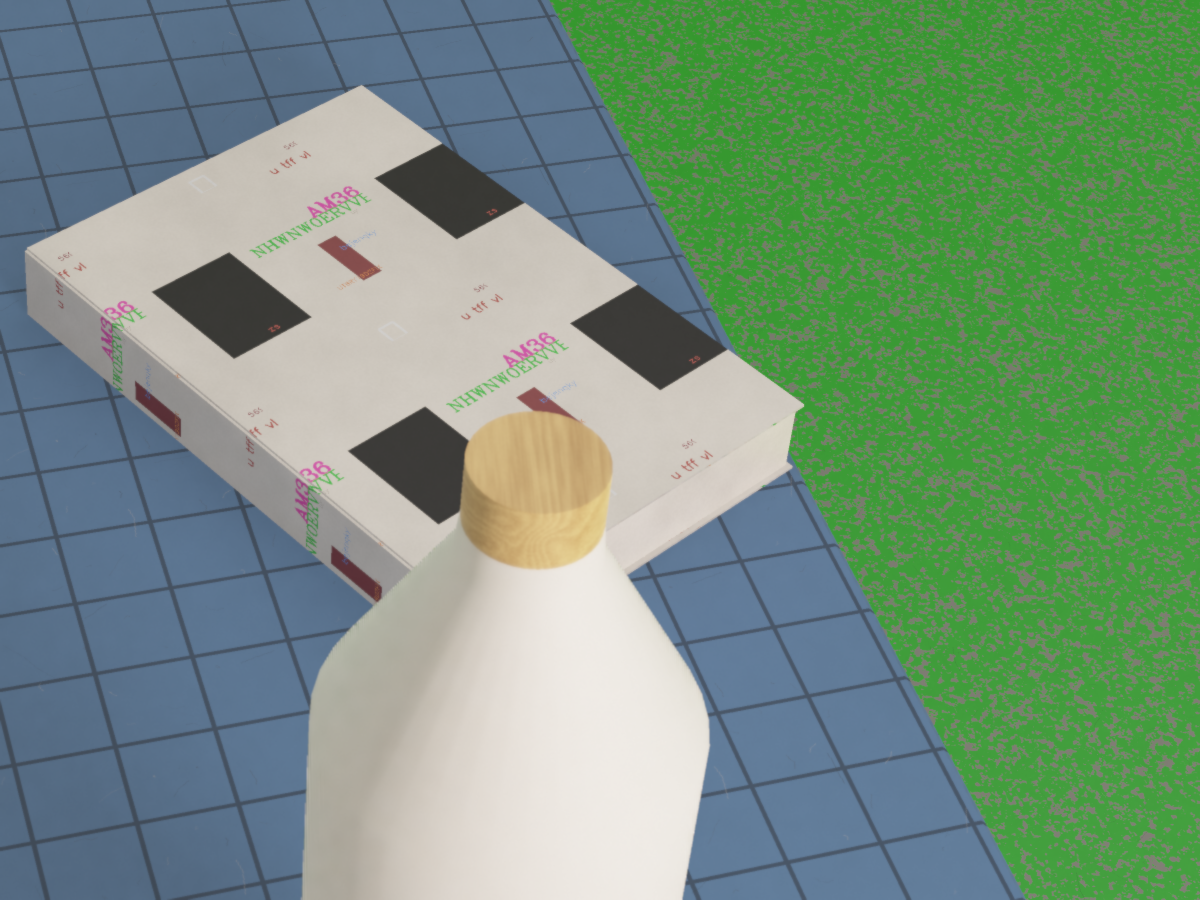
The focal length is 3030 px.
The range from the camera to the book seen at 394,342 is 1057 millimeters.
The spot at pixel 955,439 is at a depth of 2375 millimeters.
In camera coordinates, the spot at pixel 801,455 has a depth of 2345 millimeters.
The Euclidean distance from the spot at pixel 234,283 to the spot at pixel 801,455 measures 1305 millimeters.
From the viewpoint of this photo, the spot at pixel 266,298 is 1068 millimeters away.
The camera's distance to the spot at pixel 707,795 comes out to 961 millimeters.
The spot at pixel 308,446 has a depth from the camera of 1015 millimeters.
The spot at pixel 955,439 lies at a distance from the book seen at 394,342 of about 1363 millimeters.
